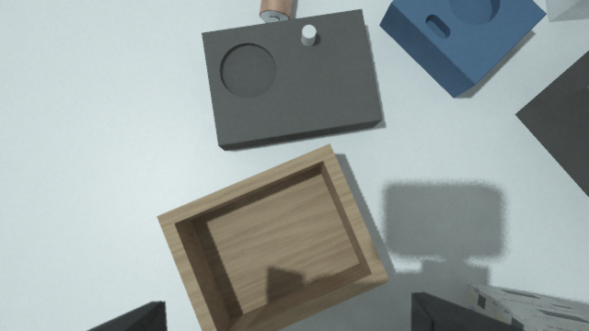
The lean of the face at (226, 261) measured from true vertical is 90°.
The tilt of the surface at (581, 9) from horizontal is 90°.
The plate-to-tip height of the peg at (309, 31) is 0.013 m.
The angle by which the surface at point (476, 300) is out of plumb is 11°.
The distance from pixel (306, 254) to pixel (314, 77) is 0.114 m.
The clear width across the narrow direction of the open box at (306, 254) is 0.069 m.
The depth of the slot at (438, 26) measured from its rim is 0.008 m.
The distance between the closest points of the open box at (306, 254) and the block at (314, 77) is 0.012 m.
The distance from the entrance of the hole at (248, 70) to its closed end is 0.005 m.
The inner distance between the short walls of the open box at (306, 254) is 0.091 m.
